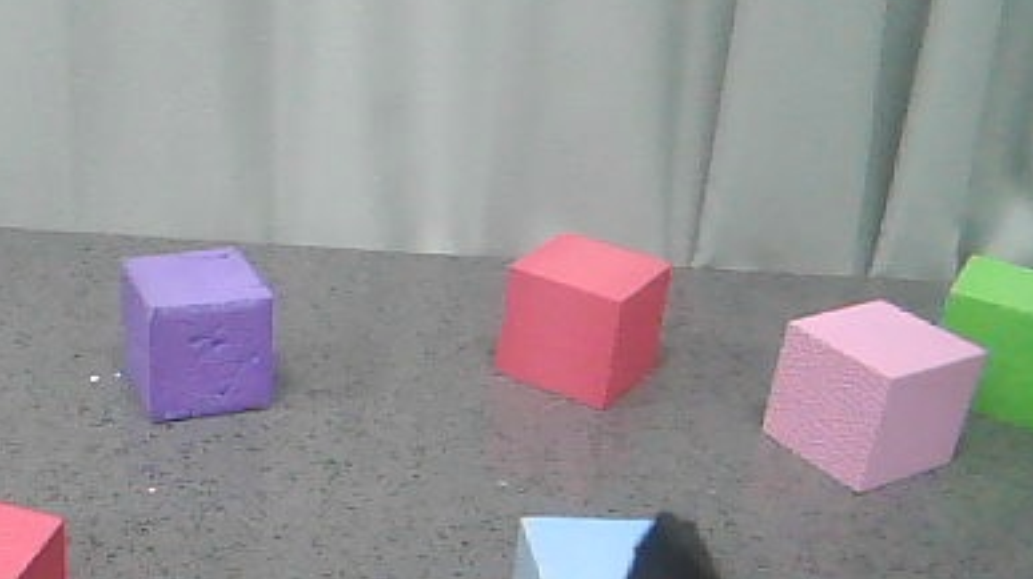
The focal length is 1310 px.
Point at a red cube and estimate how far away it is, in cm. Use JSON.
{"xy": [583, 308], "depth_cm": 63.1}
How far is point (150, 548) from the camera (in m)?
0.530
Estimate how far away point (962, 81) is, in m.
0.747
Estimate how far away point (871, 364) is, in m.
0.575
